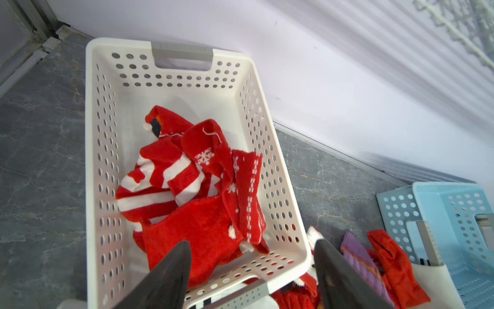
<question>Does the white basket at [230, 101] lie to the left of the claw here? True or false?</question>
<answer>True.</answer>
<question>Would a rightward motion of the gripper carry it toward the white snowflake at [203, 158]? True or false?</question>
<answer>False.</answer>
<question>The white basket at [230, 101] doesn't move, so does the white snowflake at [203, 158] have to travel farther from the camera or closer to the camera to get to it?</question>
<answer>Farther.</answer>
<question>To get to the white snowflake at [203, 158], does the white basket at [230, 101] need to travel up or down in the frame?</question>
<answer>Down.</answer>
